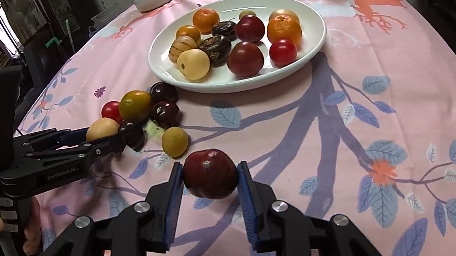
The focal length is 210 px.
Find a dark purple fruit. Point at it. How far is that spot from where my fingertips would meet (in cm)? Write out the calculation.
Where the fingertips would meet: pixel (213, 172), depth ~ 12.9 cm
Dark purple fruit: pixel (161, 91), depth ~ 23.1 cm
Ahead = object depth - fingertip depth = 23.1 - 12.9 = 10.2 cm
Right of the fingertips ~ -5.9 cm
Down from the fingertips ~ -6.5 cm
Distance = sqrt(ahead**2 + right**2 + down**2) = sqrt(10.2**2 + (-5.9)**2 + (-6.5)**2) = 13.5 cm
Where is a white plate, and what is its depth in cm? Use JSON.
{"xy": [269, 3], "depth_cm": 31.7}
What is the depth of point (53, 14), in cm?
130.2
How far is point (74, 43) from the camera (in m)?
1.459
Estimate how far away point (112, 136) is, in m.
0.204
